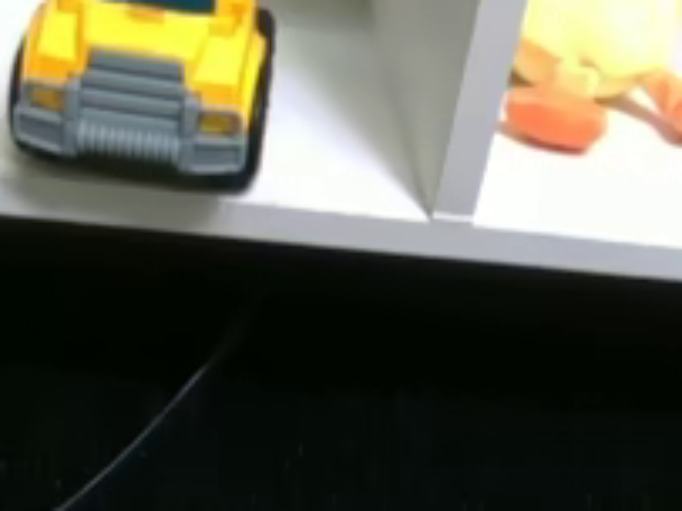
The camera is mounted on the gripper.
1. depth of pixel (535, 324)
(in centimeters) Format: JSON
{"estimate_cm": 43.0}
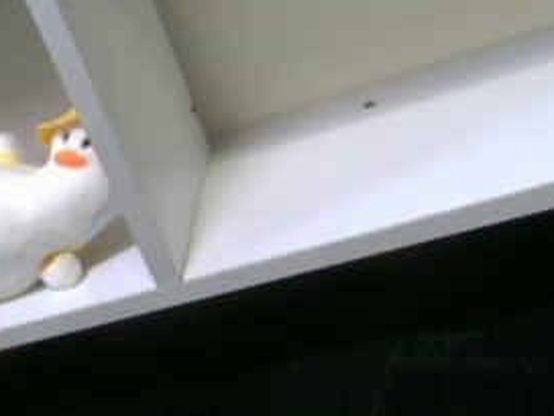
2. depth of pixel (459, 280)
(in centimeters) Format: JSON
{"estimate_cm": 39.4}
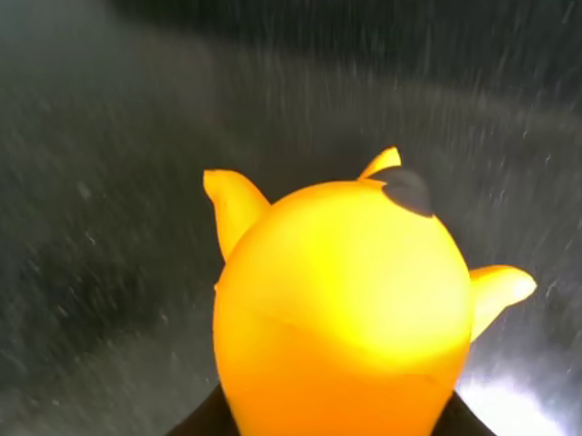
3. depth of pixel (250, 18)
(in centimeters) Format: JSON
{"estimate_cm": 24.6}
